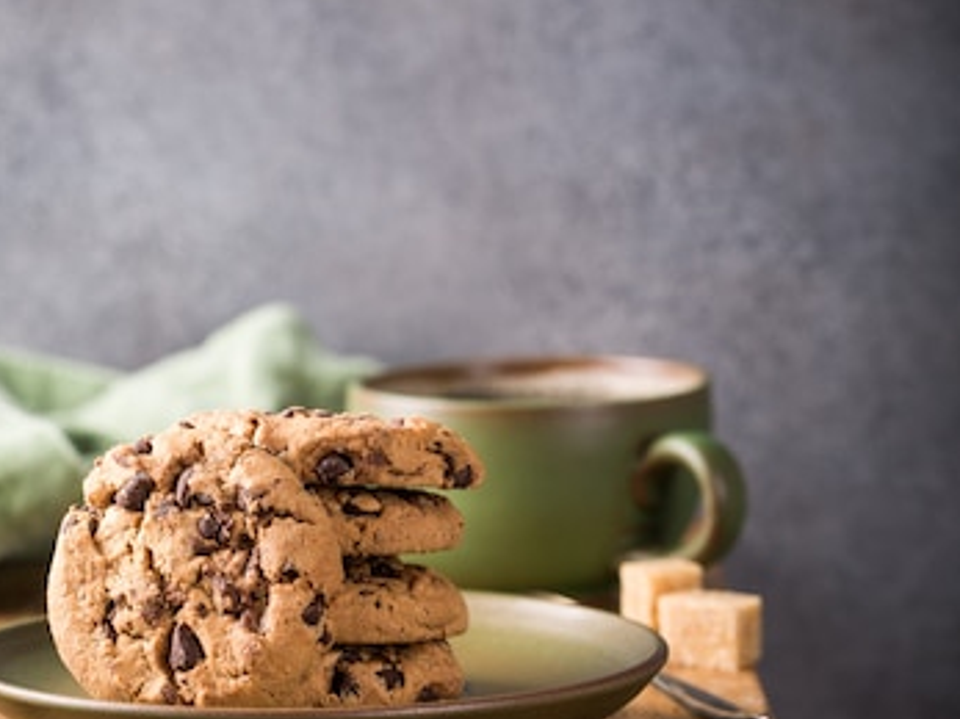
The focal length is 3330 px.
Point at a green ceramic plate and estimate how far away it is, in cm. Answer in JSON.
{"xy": [493, 714], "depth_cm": 71.4}
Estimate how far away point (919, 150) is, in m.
1.13
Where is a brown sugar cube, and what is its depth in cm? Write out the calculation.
Location: (712, 629)
Endpoints: (659, 623), (762, 634)
Size in the image = √((762 - 659)² + (634 - 623)²) = 104 px
True size ≈ 2.7 cm
Distance from the camera = focal length · true size / size in the image = 3330 · 2.7 / 104 = 86.5 cm
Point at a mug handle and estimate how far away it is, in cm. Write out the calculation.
Location: (709, 490)
Endpoints: (670, 430), (726, 554)
Size in the image = √((726 - 670)² + (554 - 430)²) = 136 px
True size ≈ 3.8 cm
Distance from the camera = focal length · true size / size in the image = 3330 · 3.8 / 136 = 93.0 cm
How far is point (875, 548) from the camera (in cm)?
115.7
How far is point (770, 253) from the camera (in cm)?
113.7
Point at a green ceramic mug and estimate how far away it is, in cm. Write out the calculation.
Location: (574, 465)
Endpoints: (349, 407), (745, 501)
Size in the image = √((745 - 349)² + (501 - 407)²) = 407 px
True size ≈ 11.4 cm
Distance from the camera = focal length · true size / size in the image = 3330 · 11.4 / 407 = 93.3 cm
